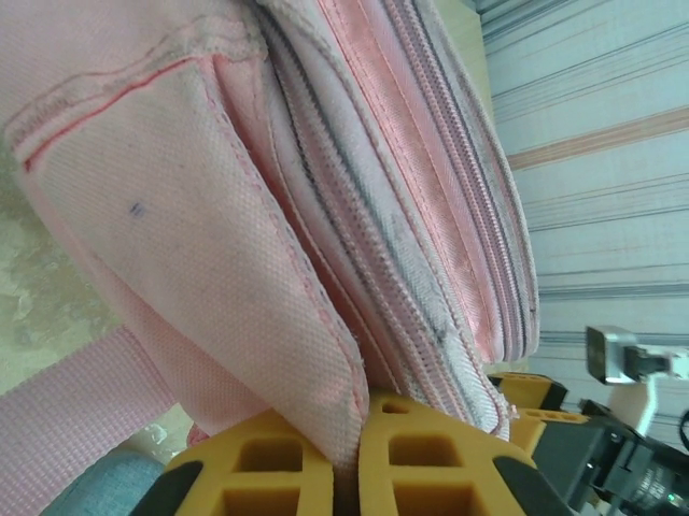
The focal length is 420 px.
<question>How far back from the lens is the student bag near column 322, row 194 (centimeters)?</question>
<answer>7.6</answer>
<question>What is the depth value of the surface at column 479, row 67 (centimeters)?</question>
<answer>63.0</answer>
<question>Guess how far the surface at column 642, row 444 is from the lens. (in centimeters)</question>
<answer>28.2</answer>
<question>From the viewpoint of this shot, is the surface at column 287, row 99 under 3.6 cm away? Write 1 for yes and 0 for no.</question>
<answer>0</answer>
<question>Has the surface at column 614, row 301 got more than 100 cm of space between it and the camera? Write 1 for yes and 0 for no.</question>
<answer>0</answer>
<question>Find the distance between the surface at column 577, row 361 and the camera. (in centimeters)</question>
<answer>65.9</answer>
